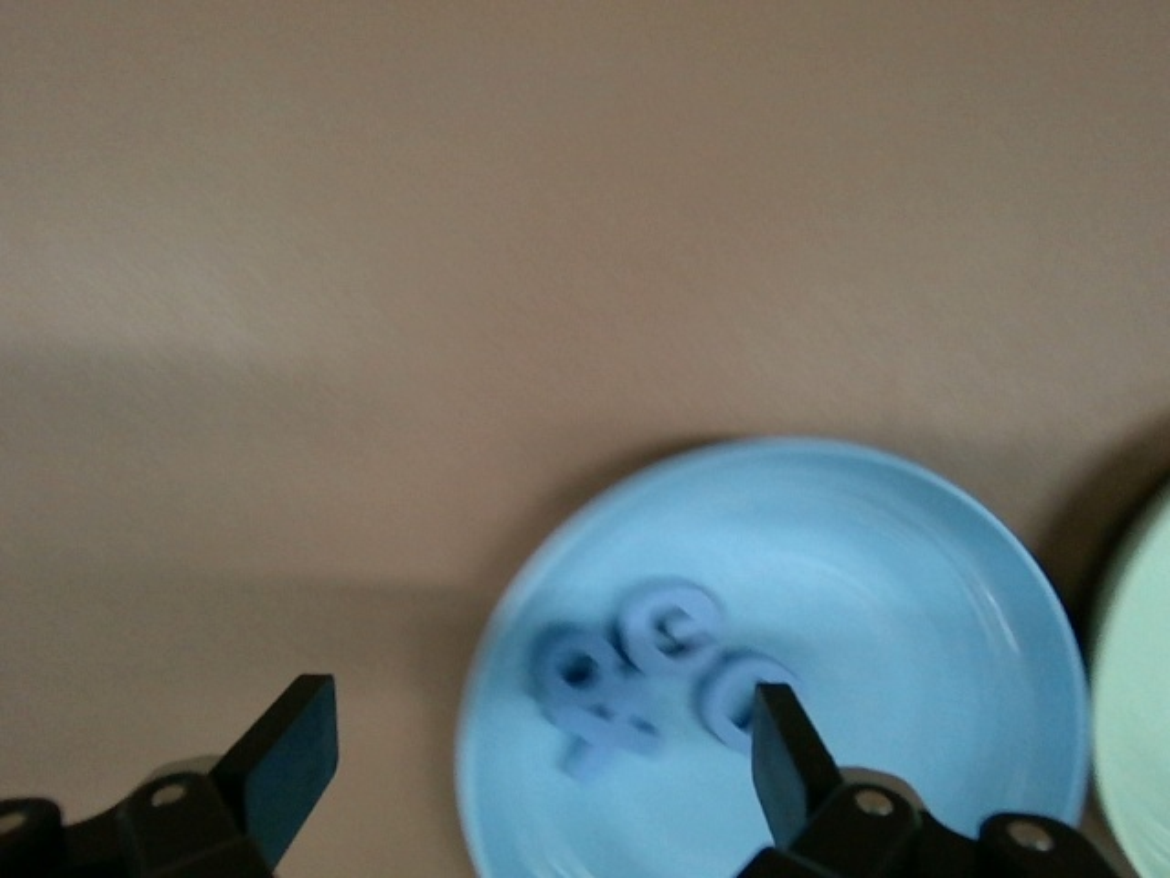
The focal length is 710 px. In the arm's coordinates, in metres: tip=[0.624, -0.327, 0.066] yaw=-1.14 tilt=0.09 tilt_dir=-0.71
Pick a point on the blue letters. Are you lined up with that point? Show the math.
Blue letters: at (633, 646)
Going straight down, the gripper lands at: (543, 637)
Gap right in the picture ≈ 0.029 m
Gap up in the picture ≈ -0.004 m
Picture right, in the arm's axes = (cos(yaw), sin(yaw)) = (cos(-1.14), sin(-1.14)) = (0.418, -0.909)
Picture up, in the arm's axes = (-sin(yaw), cos(yaw)) = (0.909, 0.418)
Move = gap right * picture right + gap up * picture up = 0.029 * (0.418, -0.909) + (-0.004) * (0.909, 0.418) = (0.008, -0.028) m
Target = tip + move = (0.624, -0.327) + (0.008, -0.028) = (0.632, -0.355) m
Distance to move = sqrt(0.008^2 + (-0.028)^2) = 0.029 m
Lined up (within 0.02 m)? 0.029 >= 0.02, so no
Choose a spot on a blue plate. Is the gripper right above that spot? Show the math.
Blue plate: at (951, 604)
Going straight down, the gripper lands at: (543, 637)
Gap right in the picture ≈ 0.135 m
Gap up in the picture ≈ 0.005 m
Picture right, in the arm's axes = (cos(yaw), sin(yaw)) = (cos(-1.14), sin(-1.14)) = (0.418, -0.909)
Picture up, in the arm's axes = (-sin(yaw), cos(yaw)) = (0.909, 0.418)
Move = gap right * picture right + gap up * picture up = 0.135 * (0.418, -0.909) + 0.005 * (0.909, 0.418) = (0.061, -0.121) m
Target = tip + move = (0.624, -0.327) + (0.061, -0.121) = (0.685, -0.448) m
Distance to move = sqrt(0.061^2 + (-0.121)^2) = 0.136 m
Lined up (within 0.02 m)? 0.136 >= 0.02, so no
